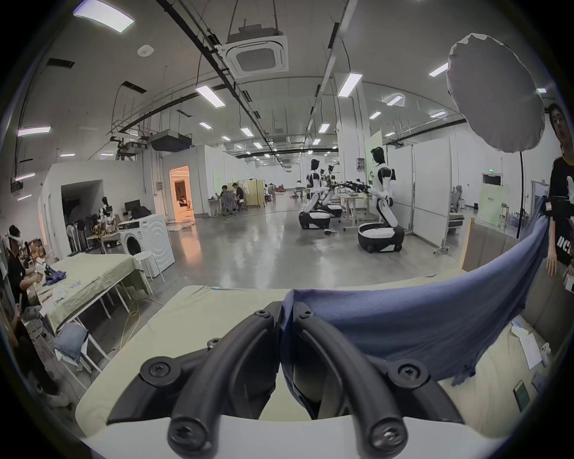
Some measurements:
Quick one: depth of the spot at (283, 281) (meters)? Answer: 1.88
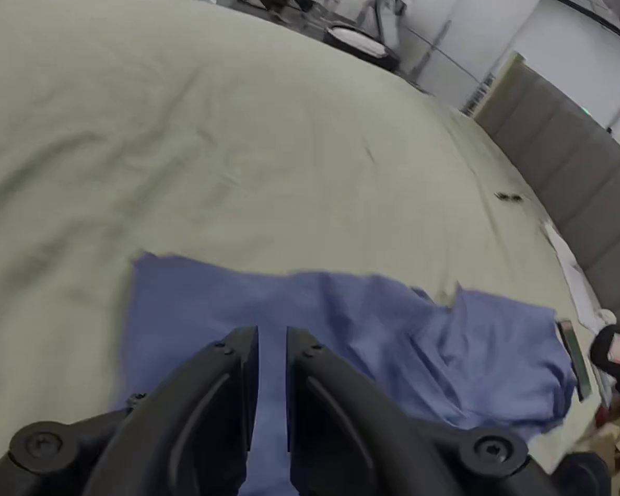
Quick one: depth of the spot at (26, 260) (meters)? Answer: 0.12
